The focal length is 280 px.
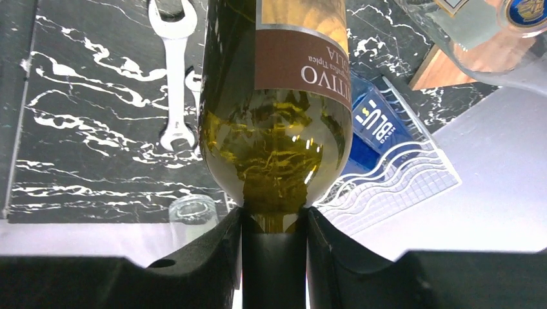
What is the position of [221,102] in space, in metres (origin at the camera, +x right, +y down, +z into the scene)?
(-0.020, -0.022, 0.108)

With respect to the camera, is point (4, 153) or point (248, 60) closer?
point (248, 60)

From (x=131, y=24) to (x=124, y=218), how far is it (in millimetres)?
422

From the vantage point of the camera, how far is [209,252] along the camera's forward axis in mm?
67

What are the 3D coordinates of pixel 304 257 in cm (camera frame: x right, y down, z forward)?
(1.1, 3.6, 10.1)

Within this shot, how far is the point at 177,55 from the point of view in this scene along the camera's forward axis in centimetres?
29.3

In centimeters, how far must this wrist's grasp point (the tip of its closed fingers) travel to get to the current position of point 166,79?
23.6

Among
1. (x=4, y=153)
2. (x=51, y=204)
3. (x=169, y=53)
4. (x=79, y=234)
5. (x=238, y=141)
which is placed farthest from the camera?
(x=79, y=234)

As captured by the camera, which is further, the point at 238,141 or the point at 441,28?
the point at 441,28

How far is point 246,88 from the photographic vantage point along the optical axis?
0.103m

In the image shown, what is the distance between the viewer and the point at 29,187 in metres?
0.402

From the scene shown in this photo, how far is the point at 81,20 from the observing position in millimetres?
244

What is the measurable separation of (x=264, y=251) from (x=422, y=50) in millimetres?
424

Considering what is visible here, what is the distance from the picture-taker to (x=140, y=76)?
0.307 metres

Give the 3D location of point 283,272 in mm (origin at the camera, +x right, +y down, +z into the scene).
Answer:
(4, 43, 104)

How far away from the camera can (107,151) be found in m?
0.389

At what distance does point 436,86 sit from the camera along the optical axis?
1.549ft

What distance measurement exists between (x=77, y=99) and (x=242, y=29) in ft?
0.942

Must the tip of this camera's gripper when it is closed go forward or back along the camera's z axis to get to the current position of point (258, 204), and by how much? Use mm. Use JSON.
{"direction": "back", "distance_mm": 41}

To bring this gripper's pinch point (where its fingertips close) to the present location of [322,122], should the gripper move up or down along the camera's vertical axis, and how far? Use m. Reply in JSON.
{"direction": "up", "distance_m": 0.032}

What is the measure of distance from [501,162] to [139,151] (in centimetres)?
66.0

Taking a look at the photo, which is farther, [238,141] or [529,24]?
[529,24]

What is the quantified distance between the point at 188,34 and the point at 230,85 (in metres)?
0.206

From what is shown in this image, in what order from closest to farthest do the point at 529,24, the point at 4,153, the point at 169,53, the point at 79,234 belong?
the point at 529,24 < the point at 169,53 < the point at 4,153 < the point at 79,234

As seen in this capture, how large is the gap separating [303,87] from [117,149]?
0.369 metres

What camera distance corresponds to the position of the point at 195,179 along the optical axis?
51.6 cm

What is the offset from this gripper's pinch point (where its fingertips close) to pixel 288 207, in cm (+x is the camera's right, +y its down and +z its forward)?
(0.8, 0.0, -4.1)
